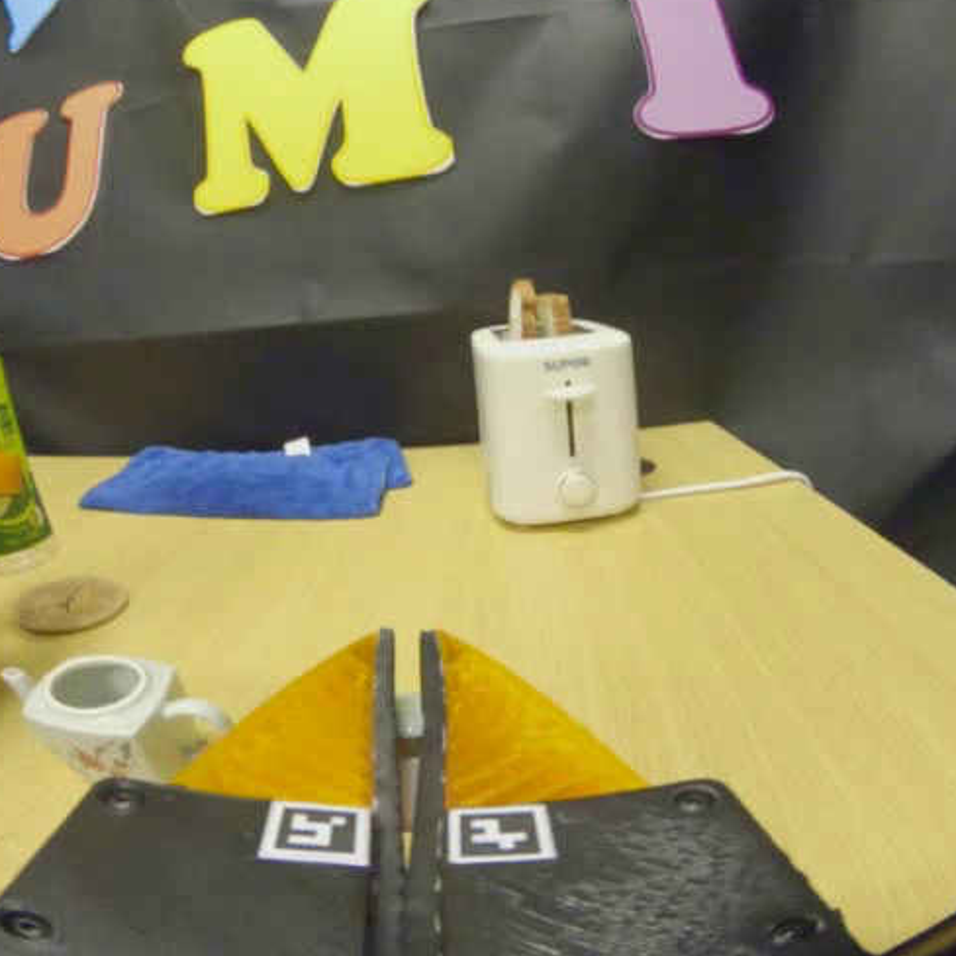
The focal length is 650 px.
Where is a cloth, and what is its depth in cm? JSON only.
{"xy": [328, 480], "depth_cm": 68.2}
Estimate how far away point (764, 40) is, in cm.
55.7
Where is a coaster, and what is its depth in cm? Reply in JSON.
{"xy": [75, 604], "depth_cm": 41.1}
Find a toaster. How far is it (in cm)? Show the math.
Position in the image: (555, 382)
Edges: (479, 428), (635, 414)
Span in pixels = sqrt((635 - 479)**2 + (428 - 414)**2) = 157 px
Actual span ~ 12.8 cm
Depth = focal length * actual span / span in pixels = 650 * 12.8 / 157 = 53.0 cm
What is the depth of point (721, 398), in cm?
72.4
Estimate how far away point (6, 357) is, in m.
1.03
